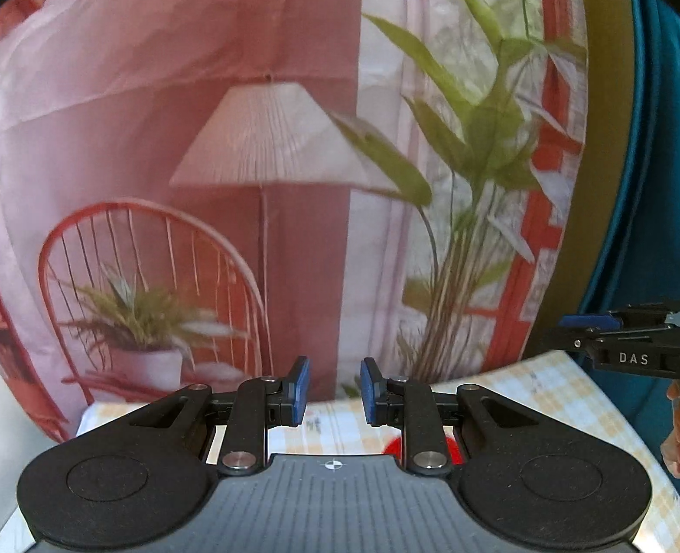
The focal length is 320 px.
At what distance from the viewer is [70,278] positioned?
384 mm

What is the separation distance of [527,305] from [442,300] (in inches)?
7.80

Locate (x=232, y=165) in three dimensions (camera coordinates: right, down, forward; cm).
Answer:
(-12.9, -13.5, 36.3)

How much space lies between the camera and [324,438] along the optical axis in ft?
1.389

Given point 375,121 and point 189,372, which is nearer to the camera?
point 375,121

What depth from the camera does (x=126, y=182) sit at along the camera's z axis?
344 millimetres

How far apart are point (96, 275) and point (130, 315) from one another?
8.4 cm

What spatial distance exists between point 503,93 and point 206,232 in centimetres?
44.9

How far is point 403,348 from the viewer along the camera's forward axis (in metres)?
0.546

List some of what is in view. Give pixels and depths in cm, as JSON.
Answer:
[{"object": "printed backdrop", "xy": [271, 177], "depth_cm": 37.8}]

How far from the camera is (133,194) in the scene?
1.157ft

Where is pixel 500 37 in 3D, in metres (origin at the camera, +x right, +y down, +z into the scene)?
(0.223, -0.333, 0.318)

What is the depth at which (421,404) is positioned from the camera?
0.085 metres

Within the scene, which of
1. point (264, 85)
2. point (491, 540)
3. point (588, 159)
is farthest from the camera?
point (588, 159)

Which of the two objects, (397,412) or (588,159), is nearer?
(397,412)

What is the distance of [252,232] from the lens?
0.408m

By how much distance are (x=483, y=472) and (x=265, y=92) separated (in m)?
0.391

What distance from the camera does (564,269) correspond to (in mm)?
546
